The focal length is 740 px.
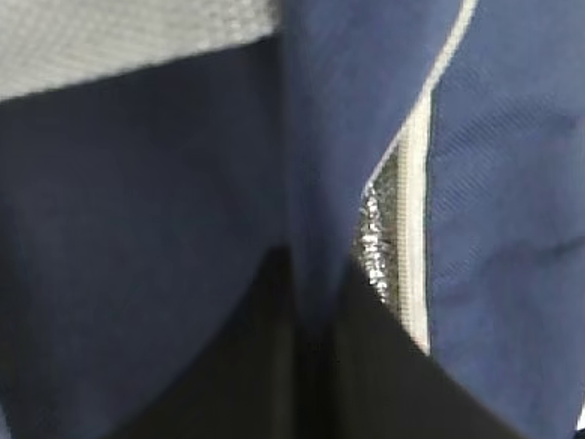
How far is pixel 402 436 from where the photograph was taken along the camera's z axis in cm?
7.1

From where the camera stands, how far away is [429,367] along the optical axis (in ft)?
0.281

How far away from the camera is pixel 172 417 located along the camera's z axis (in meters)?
0.074

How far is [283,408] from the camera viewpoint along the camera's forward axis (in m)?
0.077

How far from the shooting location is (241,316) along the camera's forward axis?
0.096 m

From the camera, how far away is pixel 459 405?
0.078 metres

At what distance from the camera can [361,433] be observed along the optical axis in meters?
0.072

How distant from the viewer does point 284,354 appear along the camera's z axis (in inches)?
3.48

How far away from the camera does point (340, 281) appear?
0.106 metres

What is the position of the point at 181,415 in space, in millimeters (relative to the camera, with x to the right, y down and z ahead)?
(-11, 19, 74)
